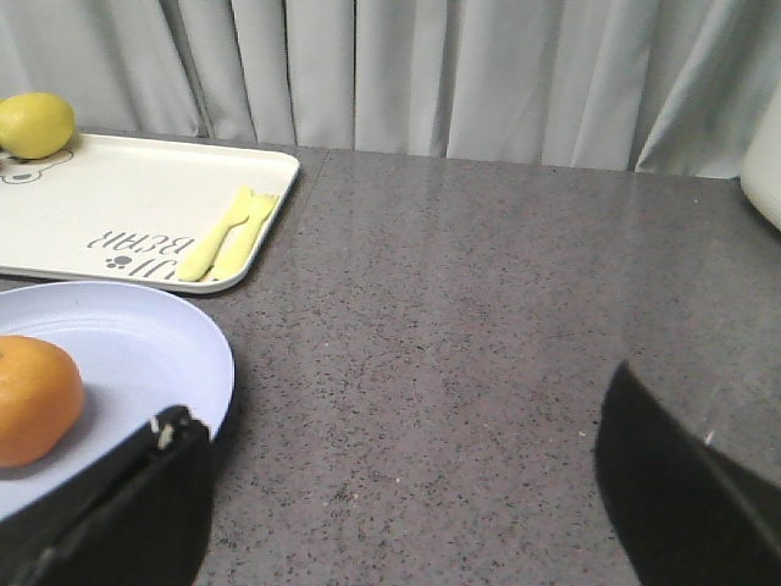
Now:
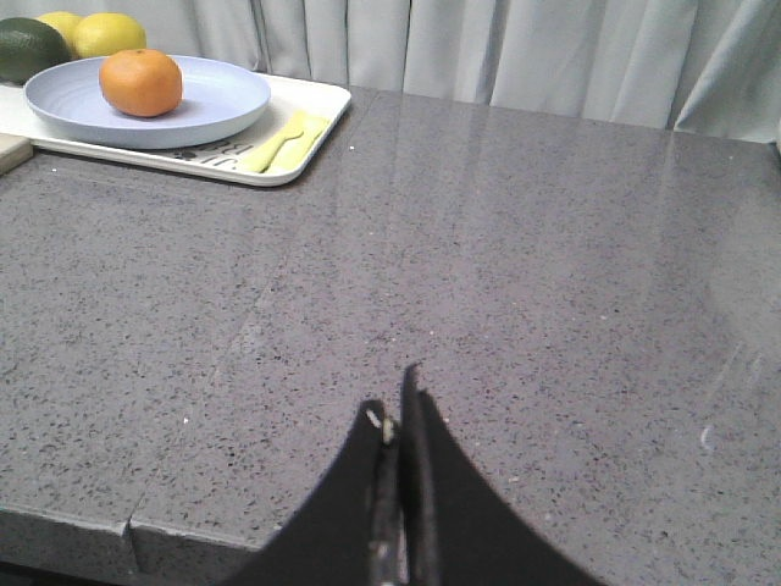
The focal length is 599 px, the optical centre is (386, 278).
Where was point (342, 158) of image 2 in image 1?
[292, 244]
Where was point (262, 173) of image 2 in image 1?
[203, 280]
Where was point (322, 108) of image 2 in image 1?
[268, 182]
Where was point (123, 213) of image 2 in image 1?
hidden
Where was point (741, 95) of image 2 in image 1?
[701, 131]
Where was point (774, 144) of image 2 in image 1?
[738, 179]
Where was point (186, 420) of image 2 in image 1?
out of view
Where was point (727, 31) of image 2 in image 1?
[683, 70]
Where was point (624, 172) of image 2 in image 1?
[589, 231]
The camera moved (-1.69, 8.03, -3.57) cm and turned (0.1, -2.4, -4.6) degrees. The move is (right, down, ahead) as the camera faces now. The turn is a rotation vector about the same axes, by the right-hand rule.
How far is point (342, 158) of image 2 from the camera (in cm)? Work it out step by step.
Match in image 1: (292, 244)
Lens distortion: small
With the camera's turn undone = (292, 244) rotated by (-0.1, 2.4, 4.6) degrees = (321, 239)
Parallax in y = 239 − 158 = 81 px
Pixels from centre = 239 − 278 = -39 px
Depth = (focal length × move down − pixels from centre × move ahead) ÷ parallax = (599 × 8.03 − (-39) × (-3.57)) ÷ 81 = (4809.97 − 139.23) ÷ 81 = 4670.74 ÷ 81 = 57.7 cm
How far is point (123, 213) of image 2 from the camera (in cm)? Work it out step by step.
Match in image 1: hidden, so can't triangulate
Depth ≈ 45.4 cm
